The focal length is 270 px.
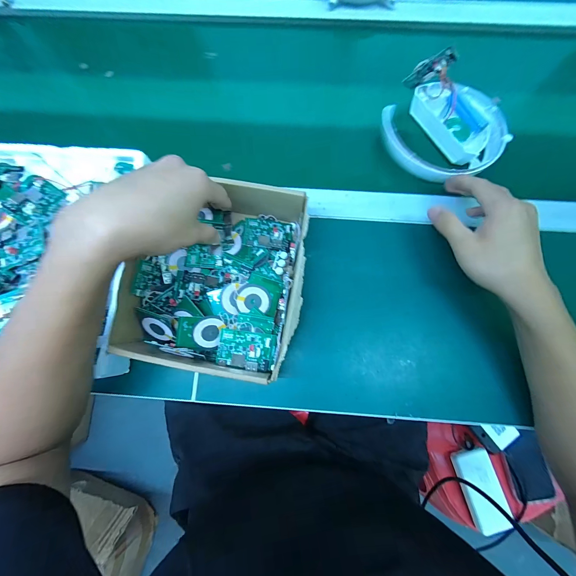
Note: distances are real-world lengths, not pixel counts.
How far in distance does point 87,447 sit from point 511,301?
125.0 centimetres

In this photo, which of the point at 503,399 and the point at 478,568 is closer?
the point at 478,568

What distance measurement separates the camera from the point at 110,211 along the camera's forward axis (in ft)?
0.612

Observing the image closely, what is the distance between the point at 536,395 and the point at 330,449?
0.961 feet

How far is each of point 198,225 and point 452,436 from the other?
66.2 centimetres

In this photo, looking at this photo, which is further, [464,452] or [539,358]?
[464,452]

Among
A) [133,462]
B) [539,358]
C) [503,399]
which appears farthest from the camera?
[133,462]

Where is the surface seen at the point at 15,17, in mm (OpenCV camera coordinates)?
(-498, -493, 497)

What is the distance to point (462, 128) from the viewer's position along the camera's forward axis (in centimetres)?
38.4

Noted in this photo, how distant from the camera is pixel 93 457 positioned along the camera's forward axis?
92.5 cm

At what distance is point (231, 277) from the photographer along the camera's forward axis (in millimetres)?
334

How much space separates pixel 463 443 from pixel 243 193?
0.664m

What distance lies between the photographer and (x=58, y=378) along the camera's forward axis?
0.237 meters

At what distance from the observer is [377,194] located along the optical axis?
15.12 inches

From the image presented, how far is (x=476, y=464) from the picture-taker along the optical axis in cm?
55.9

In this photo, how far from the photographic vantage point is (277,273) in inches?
13.40

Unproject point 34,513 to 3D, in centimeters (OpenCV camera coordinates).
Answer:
(-19.6, 17.4, 21.0)

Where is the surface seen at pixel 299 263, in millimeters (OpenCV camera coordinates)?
(12, -27, 292)

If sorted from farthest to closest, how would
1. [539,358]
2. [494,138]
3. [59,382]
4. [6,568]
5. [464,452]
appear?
1. [464,452]
2. [494,138]
3. [539,358]
4. [59,382]
5. [6,568]

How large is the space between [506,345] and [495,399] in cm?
6.7

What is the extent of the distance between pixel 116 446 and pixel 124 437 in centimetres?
3.9

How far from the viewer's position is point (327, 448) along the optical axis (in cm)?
45.1

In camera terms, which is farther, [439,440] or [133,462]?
[133,462]
